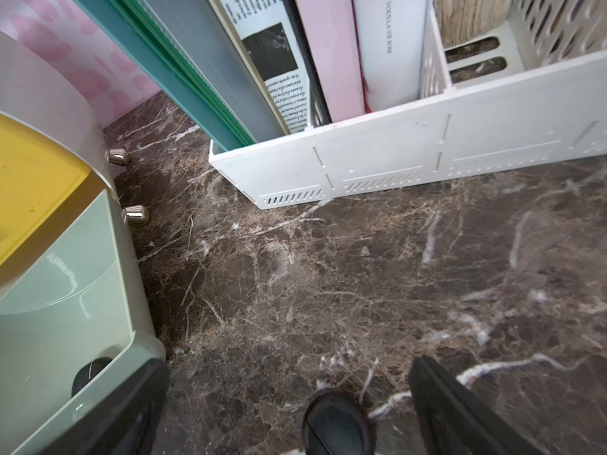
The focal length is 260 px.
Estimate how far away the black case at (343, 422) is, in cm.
17.3
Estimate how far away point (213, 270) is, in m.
0.273
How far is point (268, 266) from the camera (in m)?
0.249
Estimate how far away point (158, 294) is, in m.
0.292
